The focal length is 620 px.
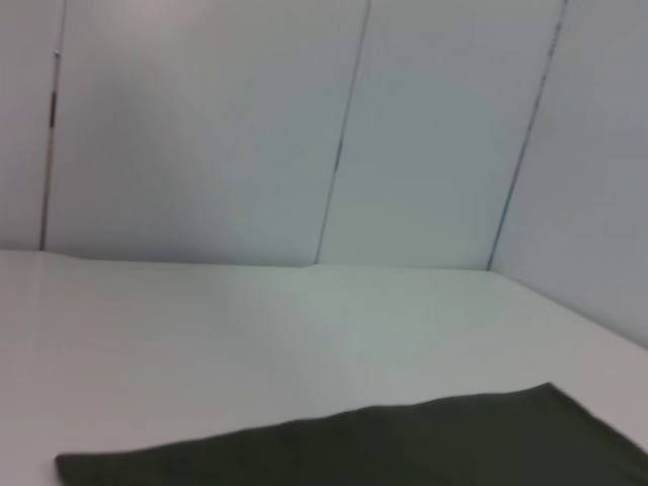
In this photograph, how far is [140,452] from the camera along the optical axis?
1.435ft

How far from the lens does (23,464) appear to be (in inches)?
16.08

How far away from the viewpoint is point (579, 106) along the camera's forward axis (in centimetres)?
101.2

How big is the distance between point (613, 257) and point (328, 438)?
2.147 ft

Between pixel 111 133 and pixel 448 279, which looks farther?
pixel 448 279

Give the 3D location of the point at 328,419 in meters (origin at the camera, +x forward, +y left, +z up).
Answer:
(0.533, -0.010, -0.149)

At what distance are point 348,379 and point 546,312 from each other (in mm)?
486

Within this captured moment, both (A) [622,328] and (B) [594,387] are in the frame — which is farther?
(A) [622,328]

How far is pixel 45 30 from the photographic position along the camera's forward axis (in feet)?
2.252

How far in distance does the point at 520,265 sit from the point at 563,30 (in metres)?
0.399

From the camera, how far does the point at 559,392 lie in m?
0.689

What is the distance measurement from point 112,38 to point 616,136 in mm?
740

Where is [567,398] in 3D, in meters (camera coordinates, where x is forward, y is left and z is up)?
(0.679, -0.273, -0.165)

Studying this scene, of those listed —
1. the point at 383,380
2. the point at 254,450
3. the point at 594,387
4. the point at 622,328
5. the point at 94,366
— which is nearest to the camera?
the point at 254,450

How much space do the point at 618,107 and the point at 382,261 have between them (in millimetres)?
431

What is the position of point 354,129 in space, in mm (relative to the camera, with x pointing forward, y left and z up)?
(909, -56, 174)

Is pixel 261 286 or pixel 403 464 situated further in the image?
pixel 261 286

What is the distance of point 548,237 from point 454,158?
0.705 ft

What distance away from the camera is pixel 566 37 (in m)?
1.023

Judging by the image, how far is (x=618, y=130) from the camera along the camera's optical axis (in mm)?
956

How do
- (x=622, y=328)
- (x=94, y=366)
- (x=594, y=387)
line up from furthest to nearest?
(x=622, y=328), (x=594, y=387), (x=94, y=366)

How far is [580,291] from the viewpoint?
1.007 meters

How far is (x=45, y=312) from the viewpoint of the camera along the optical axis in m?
0.621
